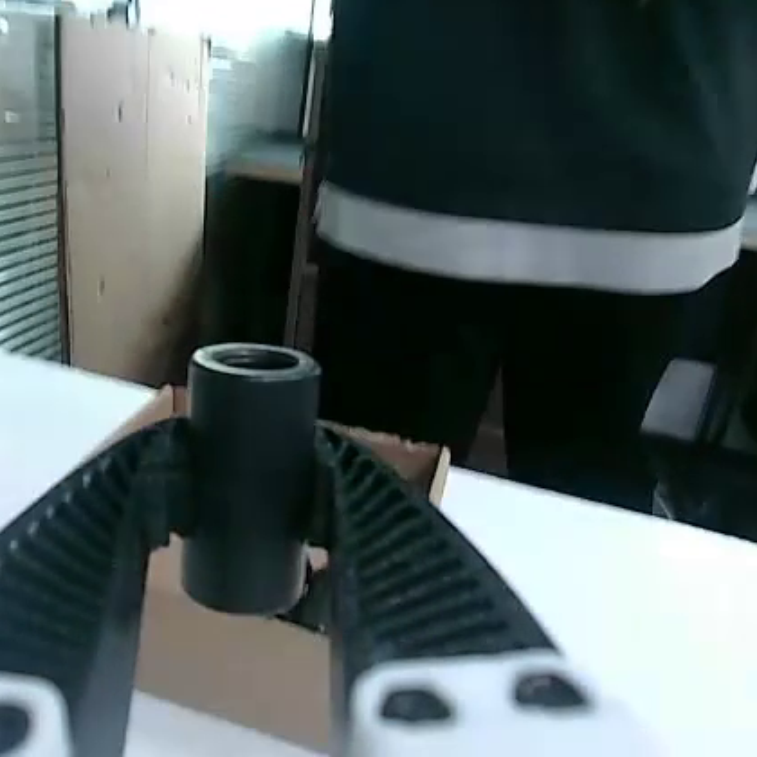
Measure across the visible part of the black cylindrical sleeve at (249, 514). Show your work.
Actual size ~ 4.5 cm
Edge pixels: (247, 613), (255, 345)
Size in pixels = sqrt((255 - 247)**2 + (613 - 345)**2) = 268 px
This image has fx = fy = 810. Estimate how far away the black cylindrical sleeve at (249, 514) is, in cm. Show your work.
Distance = focal length * actual size / size in pixels = 810 * 4.5 / 268 = 13.6 cm
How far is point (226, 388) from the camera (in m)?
0.12
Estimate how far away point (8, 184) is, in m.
1.08
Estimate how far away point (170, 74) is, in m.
1.29
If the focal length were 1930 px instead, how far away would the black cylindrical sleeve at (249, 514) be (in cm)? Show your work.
Distance = focal length * actual size / size in pixels = 1930 * 4.5 / 268 = 32.4 cm
